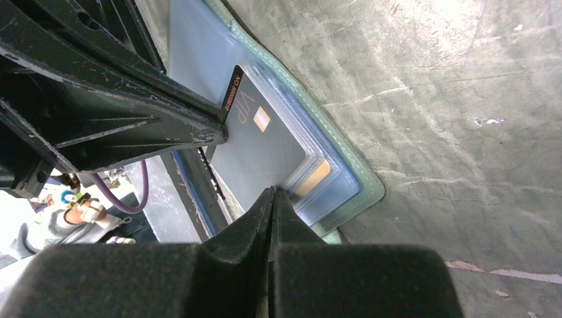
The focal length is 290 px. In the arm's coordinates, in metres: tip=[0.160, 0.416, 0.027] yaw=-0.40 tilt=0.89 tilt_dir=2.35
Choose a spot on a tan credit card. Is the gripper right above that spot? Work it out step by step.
Tan credit card: at (321, 172)
Spot straight below the gripper: (295, 182)
Error right in the picture ≈ 0.023 m
Error up in the picture ≈ 0.023 m
Picture right, in the arm's axes = (cos(yaw), sin(yaw)) = (cos(-0.40), sin(-0.40)) = (0.921, -0.389)
Picture up, in the arm's axes = (-sin(yaw), cos(yaw)) = (0.389, 0.921)
Move = error right × picture right + error up × picture up = 0.023 × (0.921, -0.389) + 0.023 × (0.389, 0.921) = (0.030, 0.012) m
Target = tip + move = (0.160, 0.416) + (0.030, 0.012) = (0.190, 0.428) m
Distance to move = √(0.030² + 0.012²) = 0.032 m
Lined up (within 0.02 m)? 0.032 ≥ 0.02, so no
